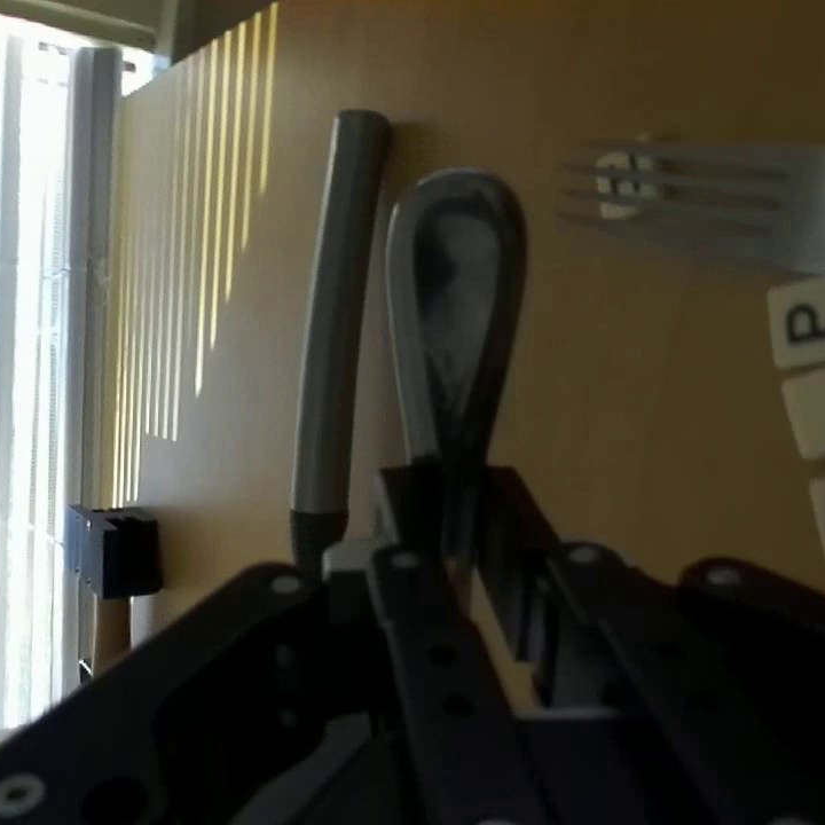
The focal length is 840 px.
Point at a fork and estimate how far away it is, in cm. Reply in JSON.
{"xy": [796, 207], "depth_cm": 18.9}
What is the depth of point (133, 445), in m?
0.61
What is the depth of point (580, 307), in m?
0.25
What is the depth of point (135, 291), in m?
0.61
